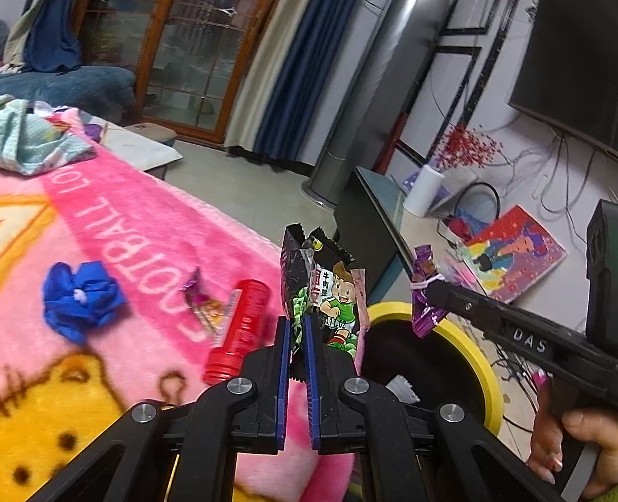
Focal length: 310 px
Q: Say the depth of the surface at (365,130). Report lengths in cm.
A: Close to 177.5 centimeters.
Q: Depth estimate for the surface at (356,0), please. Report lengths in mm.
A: That's 1557 millimeters.
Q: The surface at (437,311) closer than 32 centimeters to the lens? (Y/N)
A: Y
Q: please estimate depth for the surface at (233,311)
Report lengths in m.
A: Close to 0.224 meters.
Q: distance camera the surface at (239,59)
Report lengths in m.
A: 1.911 meters or so.
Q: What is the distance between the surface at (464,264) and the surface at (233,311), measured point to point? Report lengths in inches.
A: I'd say 36.4 inches.
